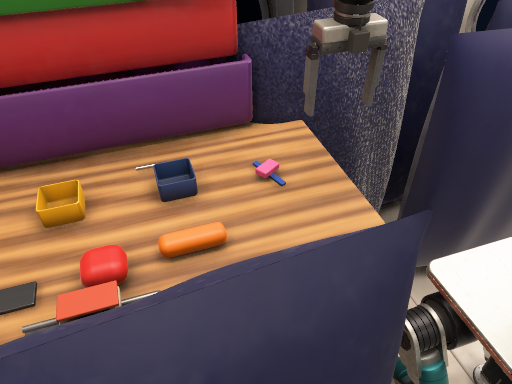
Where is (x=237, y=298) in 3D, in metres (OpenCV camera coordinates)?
(-0.018, 0.102, 0.396)

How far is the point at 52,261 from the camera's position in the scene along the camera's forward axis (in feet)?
2.340

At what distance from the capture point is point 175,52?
905 mm

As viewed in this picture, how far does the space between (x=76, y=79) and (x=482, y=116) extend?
3.843 feet

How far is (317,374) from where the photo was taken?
0.427 metres

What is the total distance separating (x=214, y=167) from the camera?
913 millimetres

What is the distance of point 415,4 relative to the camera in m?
1.122

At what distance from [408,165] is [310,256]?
56.47 inches

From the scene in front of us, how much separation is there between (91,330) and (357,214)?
1.828ft

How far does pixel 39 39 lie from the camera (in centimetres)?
80.4

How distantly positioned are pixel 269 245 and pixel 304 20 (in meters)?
0.581

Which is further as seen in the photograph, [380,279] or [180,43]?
[180,43]

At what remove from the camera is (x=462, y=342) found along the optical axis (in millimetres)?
895

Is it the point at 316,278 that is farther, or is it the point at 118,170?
the point at 118,170

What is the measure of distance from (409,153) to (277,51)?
0.897 metres

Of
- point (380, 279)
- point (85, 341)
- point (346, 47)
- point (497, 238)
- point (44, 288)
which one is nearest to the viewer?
point (85, 341)

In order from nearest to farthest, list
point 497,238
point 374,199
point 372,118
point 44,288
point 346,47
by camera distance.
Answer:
point 44,288 → point 346,47 → point 372,118 → point 374,199 → point 497,238

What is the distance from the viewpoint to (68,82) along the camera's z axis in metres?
1.191

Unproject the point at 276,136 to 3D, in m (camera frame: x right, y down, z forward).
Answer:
(0.050, -0.135, 1.005)

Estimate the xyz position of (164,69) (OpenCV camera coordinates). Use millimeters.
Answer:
(-278, -372, 1252)

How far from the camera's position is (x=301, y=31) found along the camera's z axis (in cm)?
99.3

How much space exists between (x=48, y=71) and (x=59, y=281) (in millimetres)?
440
